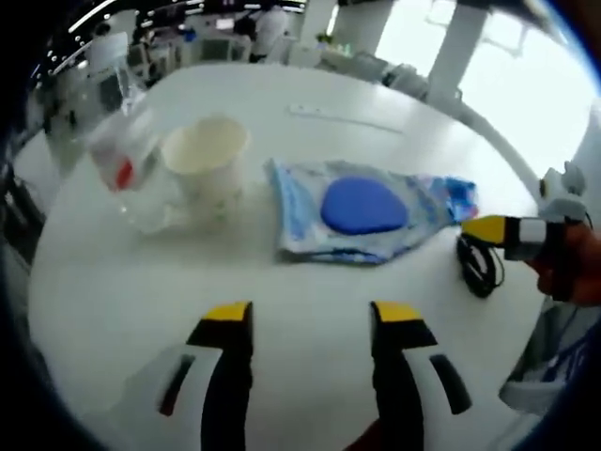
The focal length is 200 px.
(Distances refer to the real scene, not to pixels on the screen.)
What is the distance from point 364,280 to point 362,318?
0.120 feet

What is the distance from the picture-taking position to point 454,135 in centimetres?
64.0

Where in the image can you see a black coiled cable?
(476, 263)

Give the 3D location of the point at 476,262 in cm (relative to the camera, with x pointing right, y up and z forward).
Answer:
(23.3, -5.8, 19.9)

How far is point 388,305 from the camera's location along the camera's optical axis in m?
0.102

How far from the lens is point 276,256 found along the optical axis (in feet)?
0.555

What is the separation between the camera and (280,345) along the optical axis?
12.5cm

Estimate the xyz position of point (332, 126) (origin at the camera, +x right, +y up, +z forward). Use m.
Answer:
(0.046, 0.177, 0.344)

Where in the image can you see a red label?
(127,164)

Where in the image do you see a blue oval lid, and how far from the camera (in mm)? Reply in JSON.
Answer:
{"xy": [362, 209], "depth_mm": 203}

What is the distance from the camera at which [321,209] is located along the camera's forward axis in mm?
193

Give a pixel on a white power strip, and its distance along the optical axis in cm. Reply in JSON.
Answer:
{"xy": [343, 117], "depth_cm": 38.2}

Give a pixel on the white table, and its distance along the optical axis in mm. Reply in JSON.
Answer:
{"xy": [282, 310], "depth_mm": 142}

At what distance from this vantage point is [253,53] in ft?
4.882

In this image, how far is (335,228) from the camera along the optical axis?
18.6 cm

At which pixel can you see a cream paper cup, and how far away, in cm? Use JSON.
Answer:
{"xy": [207, 160], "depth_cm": 12.9}

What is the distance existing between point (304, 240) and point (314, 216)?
0.030m

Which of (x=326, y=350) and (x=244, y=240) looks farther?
(x=244, y=240)

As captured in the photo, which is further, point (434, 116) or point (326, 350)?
point (434, 116)

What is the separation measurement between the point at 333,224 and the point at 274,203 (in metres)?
0.065

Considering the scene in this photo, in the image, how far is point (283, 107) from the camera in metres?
0.358
